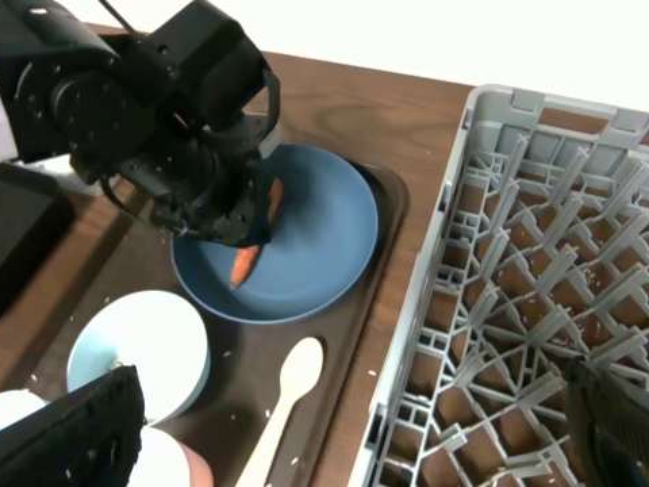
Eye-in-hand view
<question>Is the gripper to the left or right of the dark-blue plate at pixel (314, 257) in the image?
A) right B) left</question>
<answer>A)</answer>
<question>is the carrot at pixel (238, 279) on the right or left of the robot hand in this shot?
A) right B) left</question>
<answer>B)</answer>
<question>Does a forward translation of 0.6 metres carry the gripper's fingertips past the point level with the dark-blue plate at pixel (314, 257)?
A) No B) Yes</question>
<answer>B)</answer>
